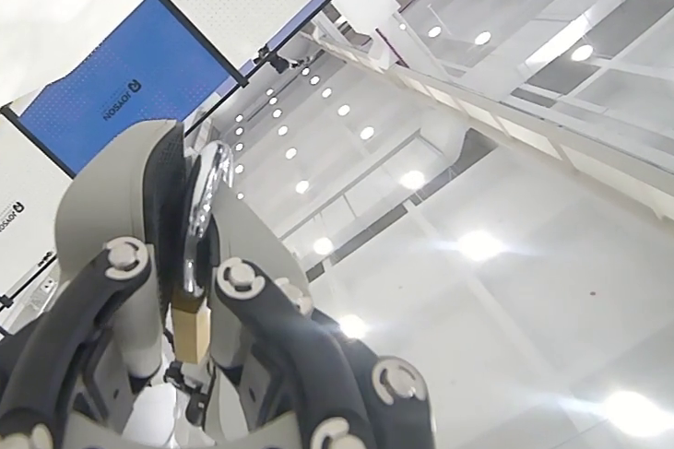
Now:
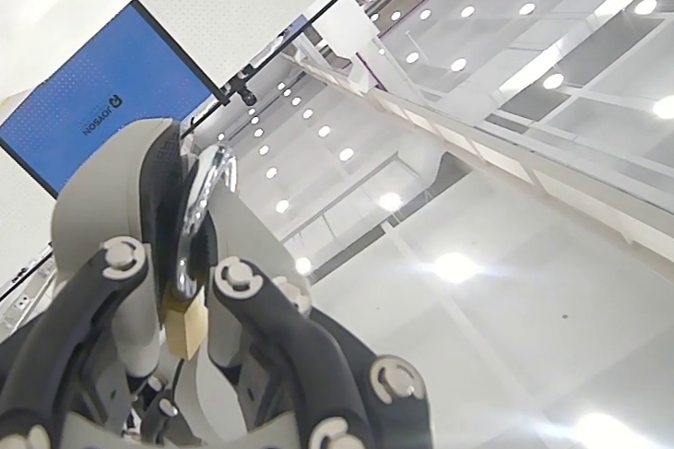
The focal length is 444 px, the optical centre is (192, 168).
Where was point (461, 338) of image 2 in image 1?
[486, 316]
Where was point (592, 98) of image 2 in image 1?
[622, 69]
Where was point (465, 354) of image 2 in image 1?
[489, 332]
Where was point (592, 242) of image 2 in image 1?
[621, 218]
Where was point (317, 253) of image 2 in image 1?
[338, 233]
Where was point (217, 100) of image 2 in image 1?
[235, 81]
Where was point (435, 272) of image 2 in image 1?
[459, 250]
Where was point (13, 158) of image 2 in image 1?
[35, 144]
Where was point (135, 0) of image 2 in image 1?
out of view
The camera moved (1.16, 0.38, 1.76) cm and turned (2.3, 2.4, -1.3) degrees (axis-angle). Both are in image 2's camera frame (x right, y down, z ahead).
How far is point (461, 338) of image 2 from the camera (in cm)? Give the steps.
Same point in image 1: (486, 316)
Lens distortion: too large to triangulate
Depth by eye ≈ 749.1 cm
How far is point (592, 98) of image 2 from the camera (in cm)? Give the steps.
Same point in image 1: (622, 69)
Lens distortion: too large to triangulate
Depth by eye ≈ 747.8 cm
